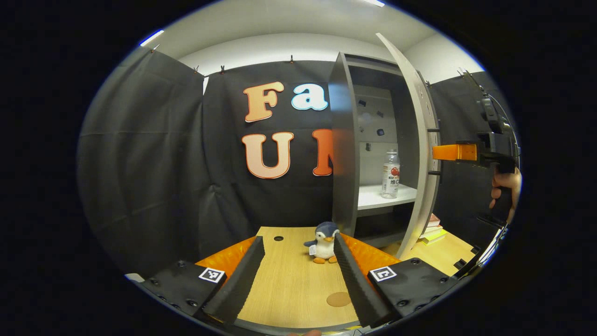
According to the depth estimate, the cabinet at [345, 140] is 524 mm from the camera.
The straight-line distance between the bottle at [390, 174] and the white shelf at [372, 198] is 124 mm.
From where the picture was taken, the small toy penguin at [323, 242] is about 554 mm away.
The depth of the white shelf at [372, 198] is 523 mm.
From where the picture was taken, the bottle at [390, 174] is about 486 mm away.
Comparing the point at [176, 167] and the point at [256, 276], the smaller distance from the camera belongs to the point at [256, 276].
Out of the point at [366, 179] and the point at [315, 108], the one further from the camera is the point at [315, 108].
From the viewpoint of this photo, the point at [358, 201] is 498 mm away.
